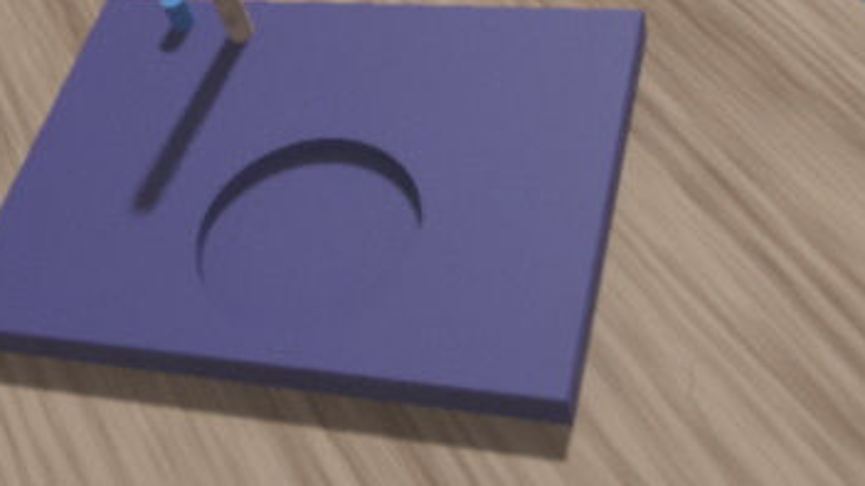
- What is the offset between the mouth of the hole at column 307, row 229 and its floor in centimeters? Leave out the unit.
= 0.4
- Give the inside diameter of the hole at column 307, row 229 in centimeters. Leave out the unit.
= 4.8
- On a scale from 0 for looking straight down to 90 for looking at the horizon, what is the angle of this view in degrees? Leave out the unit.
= 37
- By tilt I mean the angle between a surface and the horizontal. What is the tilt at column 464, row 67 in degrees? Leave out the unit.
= 0
